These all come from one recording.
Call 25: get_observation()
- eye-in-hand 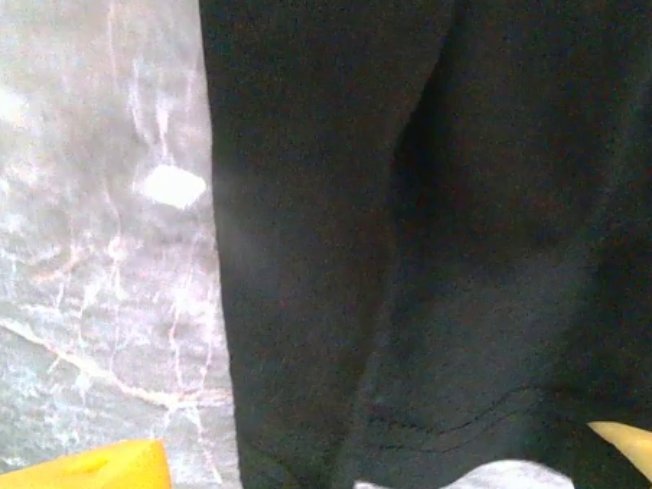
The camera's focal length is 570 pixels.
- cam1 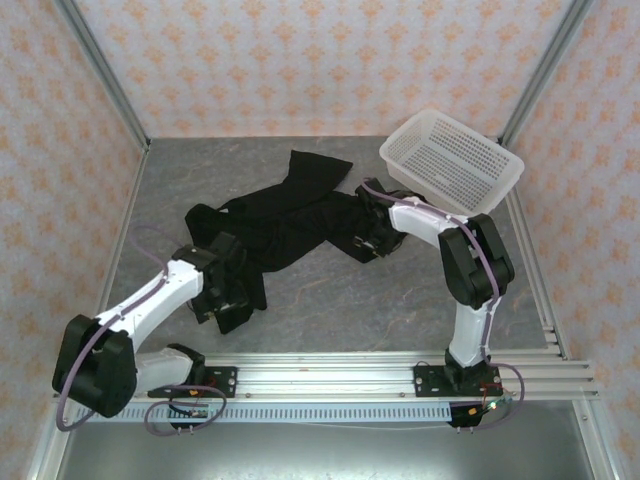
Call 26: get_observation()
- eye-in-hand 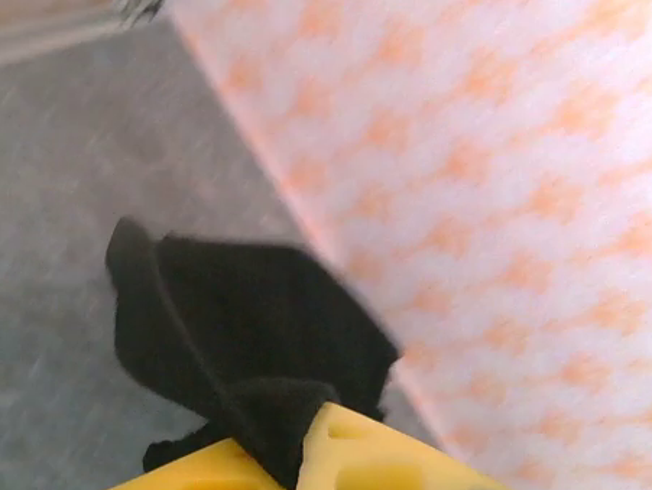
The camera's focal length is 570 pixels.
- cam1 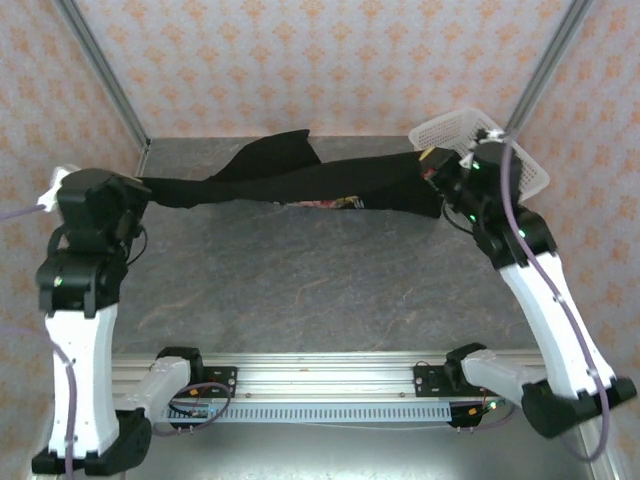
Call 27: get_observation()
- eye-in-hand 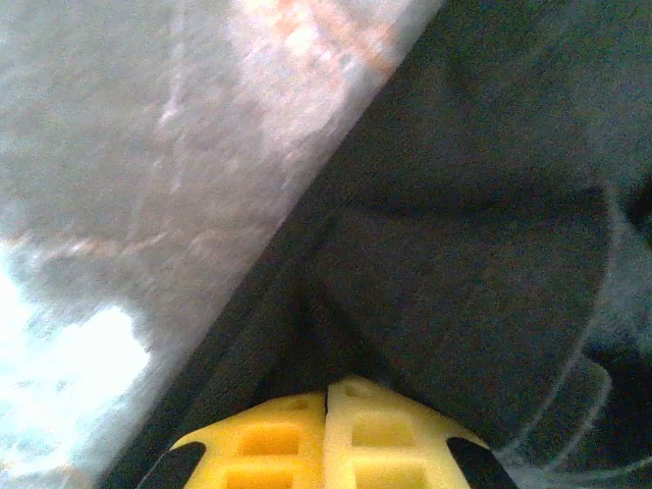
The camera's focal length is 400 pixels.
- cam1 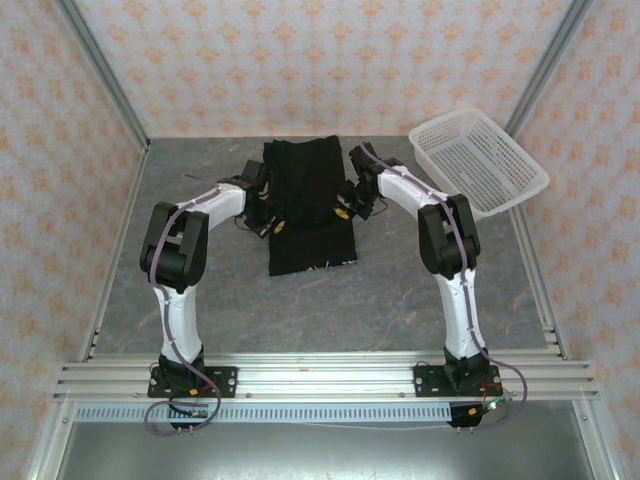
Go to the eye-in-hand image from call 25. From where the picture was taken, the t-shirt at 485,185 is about 11.8 centimeters away.
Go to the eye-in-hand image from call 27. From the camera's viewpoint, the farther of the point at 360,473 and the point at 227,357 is the point at 227,357.
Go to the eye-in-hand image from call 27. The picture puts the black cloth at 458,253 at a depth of 7.4 centimeters.
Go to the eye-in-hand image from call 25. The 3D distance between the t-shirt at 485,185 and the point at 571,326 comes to 4.2 centimeters.
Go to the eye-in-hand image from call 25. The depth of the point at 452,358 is 13.1 centimeters.
